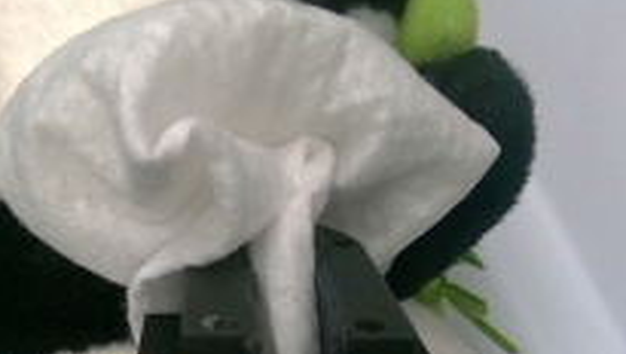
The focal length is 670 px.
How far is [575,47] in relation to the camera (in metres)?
0.298

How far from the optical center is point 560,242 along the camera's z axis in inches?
9.94

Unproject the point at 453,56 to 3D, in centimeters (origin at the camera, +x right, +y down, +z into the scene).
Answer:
(2.2, -2.0, 11.6)

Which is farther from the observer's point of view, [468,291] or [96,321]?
[468,291]

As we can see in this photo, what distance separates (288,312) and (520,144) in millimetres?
57

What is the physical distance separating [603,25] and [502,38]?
4.2cm

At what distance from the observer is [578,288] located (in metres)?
0.244

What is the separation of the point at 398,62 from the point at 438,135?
1.3 cm

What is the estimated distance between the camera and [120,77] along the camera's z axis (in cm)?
8.6

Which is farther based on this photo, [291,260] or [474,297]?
[474,297]

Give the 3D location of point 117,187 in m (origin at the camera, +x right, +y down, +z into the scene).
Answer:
(-0.027, 0.001, 0.090)

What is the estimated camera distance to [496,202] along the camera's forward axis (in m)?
0.123

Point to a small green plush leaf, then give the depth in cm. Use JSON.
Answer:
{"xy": [444, 19], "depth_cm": 11.3}

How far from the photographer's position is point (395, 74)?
99 millimetres

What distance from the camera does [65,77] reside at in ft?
0.289

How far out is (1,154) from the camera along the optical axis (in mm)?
92

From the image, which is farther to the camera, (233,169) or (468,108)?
(468,108)

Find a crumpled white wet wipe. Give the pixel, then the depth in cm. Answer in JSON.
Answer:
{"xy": [242, 154], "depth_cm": 9.1}

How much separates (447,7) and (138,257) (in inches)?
2.50
